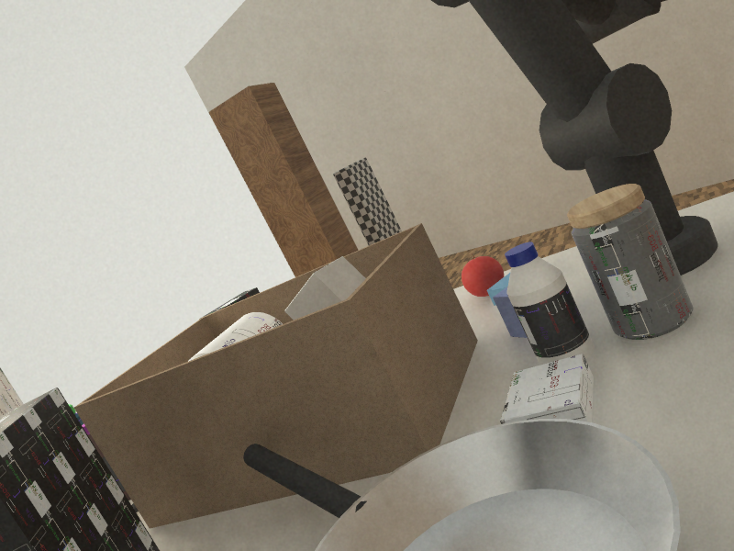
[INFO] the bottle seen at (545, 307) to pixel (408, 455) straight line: 19.3 cm
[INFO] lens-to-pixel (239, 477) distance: 63.3 cm
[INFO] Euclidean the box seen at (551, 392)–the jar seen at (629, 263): 14.4 cm
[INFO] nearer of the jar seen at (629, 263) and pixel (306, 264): the jar seen at (629, 263)
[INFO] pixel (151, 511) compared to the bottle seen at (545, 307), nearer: the bottle seen at (545, 307)
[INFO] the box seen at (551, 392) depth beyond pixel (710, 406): 7.0 cm
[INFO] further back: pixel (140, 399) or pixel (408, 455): pixel (140, 399)
